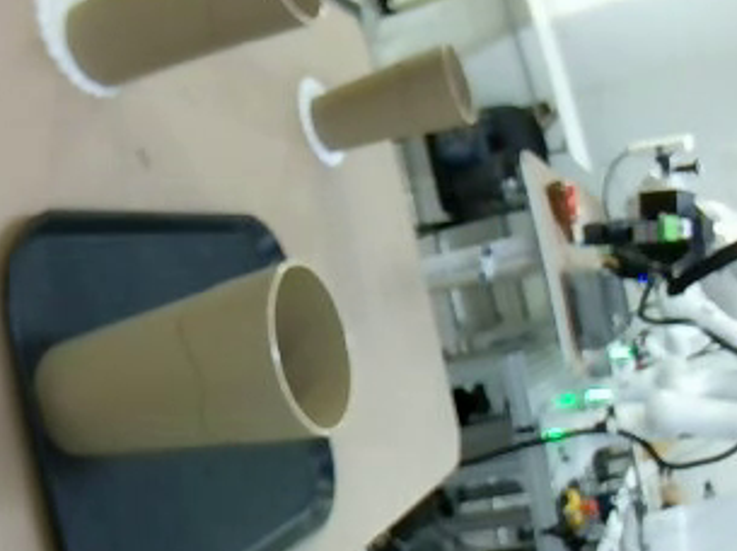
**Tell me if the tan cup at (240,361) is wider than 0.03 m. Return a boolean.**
True

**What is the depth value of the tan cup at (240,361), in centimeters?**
The camera is 39 cm from the tan cup at (240,361).

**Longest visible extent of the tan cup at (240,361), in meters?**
It comes to about 0.17 m.

